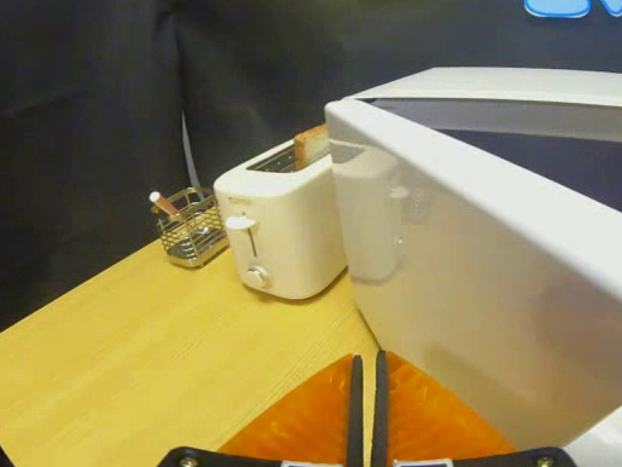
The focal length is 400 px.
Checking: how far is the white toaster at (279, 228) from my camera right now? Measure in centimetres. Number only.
39.7
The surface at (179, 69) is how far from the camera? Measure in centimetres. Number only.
87.6
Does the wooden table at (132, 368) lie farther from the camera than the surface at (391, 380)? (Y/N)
Y
